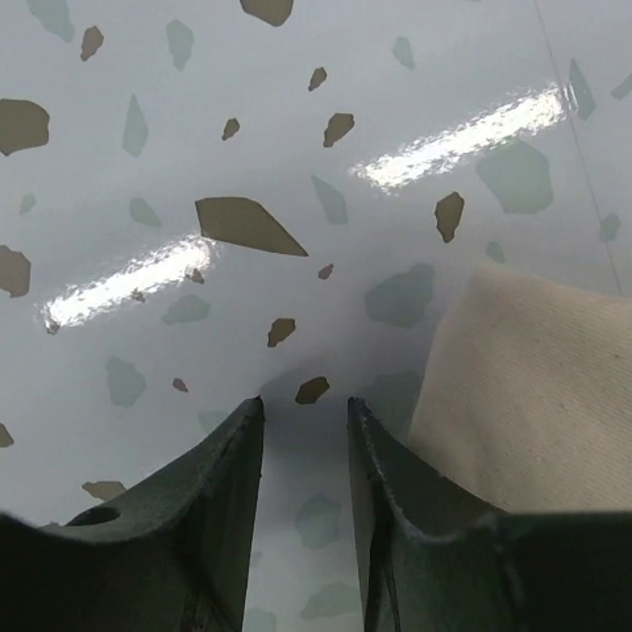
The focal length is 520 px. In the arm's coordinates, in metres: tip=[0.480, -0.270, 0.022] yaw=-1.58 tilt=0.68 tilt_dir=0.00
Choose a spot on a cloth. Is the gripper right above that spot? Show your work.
Cloth: at (529, 365)
Where the gripper would land: (307, 400)
Error right in the image ≈ 0.059 m
Error up in the image ≈ 0.016 m
Image right, in the arm's axes = (cos(yaw), sin(yaw)) = (cos(-1.58), sin(-1.58)) = (-0.009, -1.000)
Image up, in the arm's axes = (-sin(yaw), cos(yaw)) = (1.000, -0.009)
Move = error right × image right + error up × image up = 0.059 × (-0.009, -1.000) + 0.016 × (1.000, -0.009) = (0.015, -0.059) m
New position = tip + move = (0.480, -0.270) + (0.015, -0.059) = (0.495, -0.329) m
Distance to move = √(0.015² + (-0.059)²) = 0.061 m
Lined up (within 0.02 m)? 0.061 ≥ 0.02, so no
